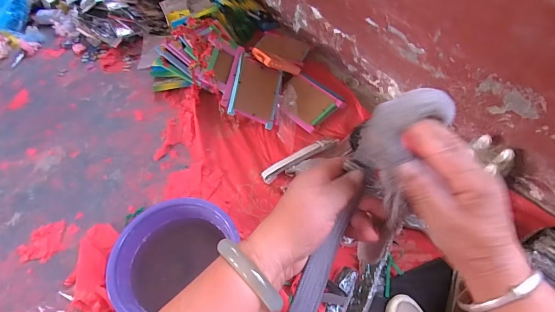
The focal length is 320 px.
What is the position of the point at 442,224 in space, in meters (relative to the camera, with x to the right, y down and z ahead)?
(0.123, 0.051, 0.241)

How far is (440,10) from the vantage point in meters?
0.804

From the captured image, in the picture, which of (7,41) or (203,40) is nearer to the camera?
(203,40)

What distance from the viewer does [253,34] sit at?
1333 millimetres

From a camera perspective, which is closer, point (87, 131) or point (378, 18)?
point (378, 18)

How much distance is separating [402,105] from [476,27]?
27.15 inches

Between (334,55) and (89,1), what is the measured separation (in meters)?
1.000

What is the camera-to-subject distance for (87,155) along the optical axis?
104.3 centimetres

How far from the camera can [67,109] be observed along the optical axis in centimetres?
115.2

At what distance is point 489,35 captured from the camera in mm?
757

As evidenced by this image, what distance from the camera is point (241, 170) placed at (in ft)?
3.194

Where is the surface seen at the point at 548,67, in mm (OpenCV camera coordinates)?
(588, -193, 698)

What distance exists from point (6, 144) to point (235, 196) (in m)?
0.793

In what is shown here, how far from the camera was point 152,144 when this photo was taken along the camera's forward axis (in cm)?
105.8

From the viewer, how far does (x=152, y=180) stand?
97.9 cm

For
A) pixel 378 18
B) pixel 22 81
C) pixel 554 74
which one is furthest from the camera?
pixel 22 81

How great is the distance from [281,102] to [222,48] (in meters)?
0.260

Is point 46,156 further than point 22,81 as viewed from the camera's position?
No

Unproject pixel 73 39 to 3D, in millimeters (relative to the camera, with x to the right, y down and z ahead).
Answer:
(-879, -501, 1387)

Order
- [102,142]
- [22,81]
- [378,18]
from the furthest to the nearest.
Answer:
1. [22,81]
2. [102,142]
3. [378,18]

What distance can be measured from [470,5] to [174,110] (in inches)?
36.44

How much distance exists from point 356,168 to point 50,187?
1.009m

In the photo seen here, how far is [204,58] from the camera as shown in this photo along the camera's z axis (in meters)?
1.055
